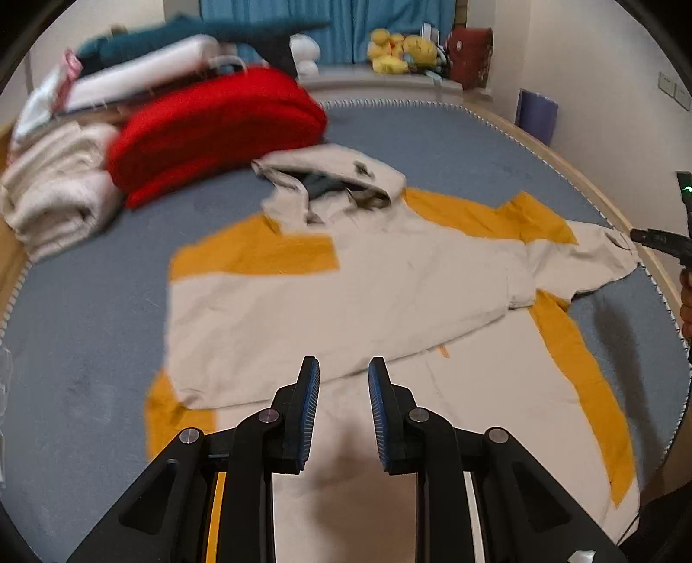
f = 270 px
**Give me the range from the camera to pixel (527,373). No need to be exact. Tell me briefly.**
It's roughly 259 millimetres from the lens.

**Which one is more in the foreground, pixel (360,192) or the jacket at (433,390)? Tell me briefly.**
The jacket at (433,390) is nearer.

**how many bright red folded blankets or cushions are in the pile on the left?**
there is one.

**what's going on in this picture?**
a two-jawed gripper is held open above a beige and mustard yellow top laid out on a blue-grey surface, with folded bedding and some yellow plush toys behind it.

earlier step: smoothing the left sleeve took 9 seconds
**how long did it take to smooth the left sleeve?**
9 seconds

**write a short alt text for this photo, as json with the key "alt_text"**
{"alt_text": "a robot gripper over a bed with a garment spread out on it"}

